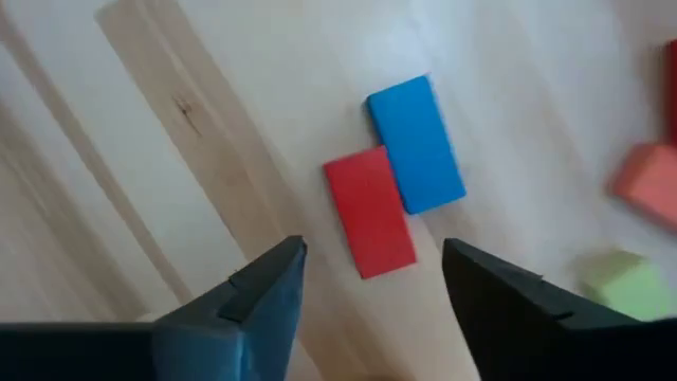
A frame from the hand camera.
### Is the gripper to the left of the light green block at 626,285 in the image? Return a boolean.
true

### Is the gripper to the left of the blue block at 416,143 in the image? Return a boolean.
true

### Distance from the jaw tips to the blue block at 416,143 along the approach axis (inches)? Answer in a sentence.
Moving straight along its axis, the tool tip reaches the level of the blue block at 416,143 after 2.7 inches.

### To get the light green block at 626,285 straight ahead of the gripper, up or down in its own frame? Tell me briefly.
Move down.

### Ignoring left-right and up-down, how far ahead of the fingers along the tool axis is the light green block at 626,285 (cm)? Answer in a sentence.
To be level with the light green block at 626,285, the gripper must still advance 6.0 centimetres.

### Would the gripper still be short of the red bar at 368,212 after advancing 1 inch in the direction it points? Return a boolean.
true

